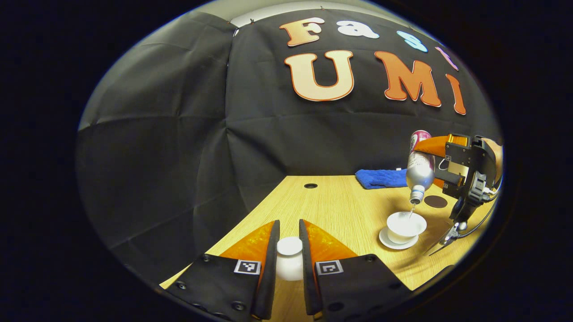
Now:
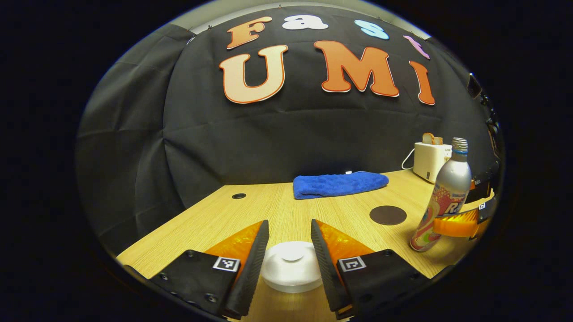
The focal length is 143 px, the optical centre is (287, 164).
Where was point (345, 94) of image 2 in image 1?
[402, 102]
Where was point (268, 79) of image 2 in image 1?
[339, 81]
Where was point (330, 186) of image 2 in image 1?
[390, 179]
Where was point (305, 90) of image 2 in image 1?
[370, 95]
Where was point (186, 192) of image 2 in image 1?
[247, 182]
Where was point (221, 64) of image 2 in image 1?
[286, 60]
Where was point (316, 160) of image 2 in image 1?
[376, 157]
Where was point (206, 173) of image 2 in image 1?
[270, 163]
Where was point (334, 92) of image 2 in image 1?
[394, 100]
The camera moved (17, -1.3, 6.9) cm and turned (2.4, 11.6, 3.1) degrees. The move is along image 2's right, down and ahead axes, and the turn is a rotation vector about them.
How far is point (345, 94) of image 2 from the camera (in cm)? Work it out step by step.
Match in image 1: (402, 102)
Lens distortion: too large to triangulate
Depth ≈ 46.1 cm
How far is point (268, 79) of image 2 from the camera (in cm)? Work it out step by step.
Match in image 1: (339, 81)
Lens distortion: too large to triangulate
Depth ≈ 48.3 cm
